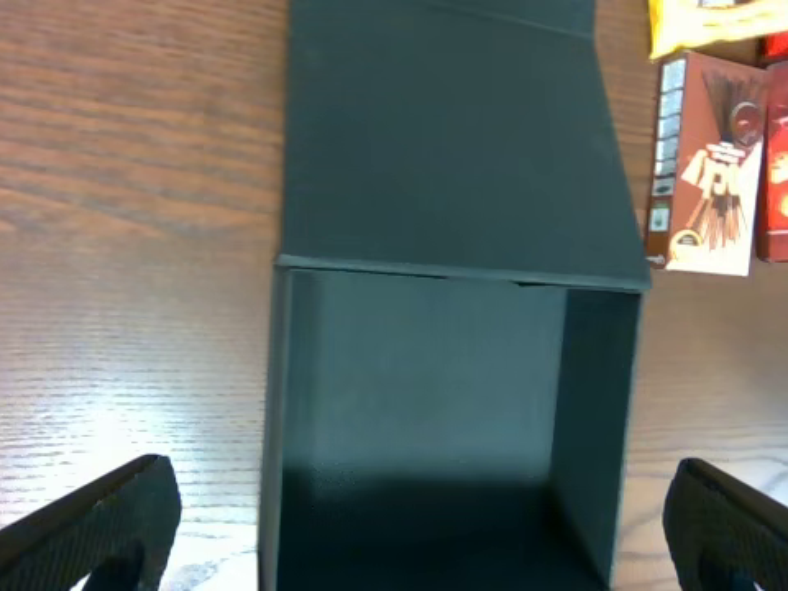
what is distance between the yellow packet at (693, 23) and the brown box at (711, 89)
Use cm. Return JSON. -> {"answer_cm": 4.6}
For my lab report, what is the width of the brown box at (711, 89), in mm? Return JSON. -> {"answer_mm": 76}
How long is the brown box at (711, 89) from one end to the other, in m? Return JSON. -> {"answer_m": 0.146}
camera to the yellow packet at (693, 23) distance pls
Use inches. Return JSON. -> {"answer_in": 14.1}
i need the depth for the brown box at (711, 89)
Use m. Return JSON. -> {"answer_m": 0.364}
